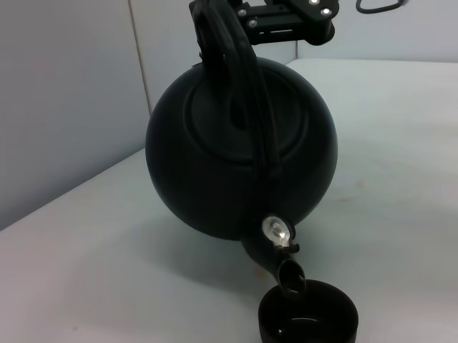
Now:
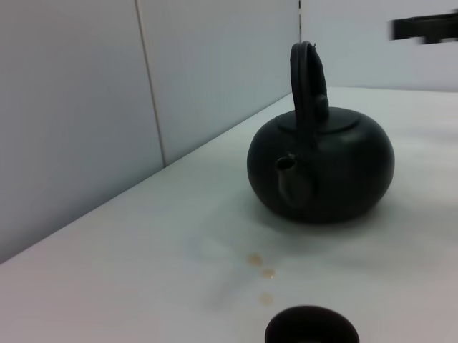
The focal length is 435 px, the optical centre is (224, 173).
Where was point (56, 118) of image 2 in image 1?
[38, 88]
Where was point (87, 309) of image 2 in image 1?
[73, 285]
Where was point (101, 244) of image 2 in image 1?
[88, 219]
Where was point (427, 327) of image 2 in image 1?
[427, 300]
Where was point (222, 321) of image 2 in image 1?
[213, 296]
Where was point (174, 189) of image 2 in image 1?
hidden
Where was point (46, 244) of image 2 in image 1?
[30, 219]
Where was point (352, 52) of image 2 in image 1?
[349, 21]
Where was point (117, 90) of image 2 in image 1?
[102, 59]
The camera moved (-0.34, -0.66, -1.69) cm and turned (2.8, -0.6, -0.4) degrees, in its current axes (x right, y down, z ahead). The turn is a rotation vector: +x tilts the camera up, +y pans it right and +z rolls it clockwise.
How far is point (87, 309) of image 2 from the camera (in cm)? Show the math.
In image 1: (73, 285)
Lens distortion: small
With the camera's turn undone = (73, 285) rotated by (-2.8, 0.6, 0.4) degrees = (75, 306)
Disparity in x = 75 − 87 = -12 px
Pixels from centre = 75 − 224 = -149 px
Depth = (focal length × move right − pixels from centre × move ahead) / disparity = (435 × (-0.34) − (-149) × (-1.69)) / (-12) = (-147.9 − 251.81) / (-12) = -399.71 / (-12) = 33.3 cm
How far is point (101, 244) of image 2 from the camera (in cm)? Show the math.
In image 1: (88, 219)
Lens distortion: small
With the camera's turn undone = (88, 219) rotated by (-2.8, 0.6, 0.4) degrees = (92, 239)
Disparity in x = 92 − 101 = -9 px, too small to triangulate
Estimated depth ≈ 40.9 cm
